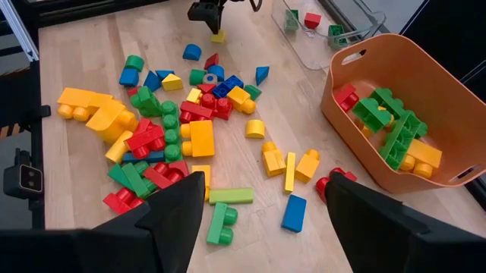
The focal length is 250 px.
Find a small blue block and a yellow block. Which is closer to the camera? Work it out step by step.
Small blue block: pixel (193, 51), depth ≈ 56.4 cm
Yellow block: pixel (307, 165), depth ≈ 43.6 cm
Compare the depths: 43.6 < 56.4
Closer to the camera: yellow block
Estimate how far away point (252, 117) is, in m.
0.511
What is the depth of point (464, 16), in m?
1.223
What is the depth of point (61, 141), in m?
0.476
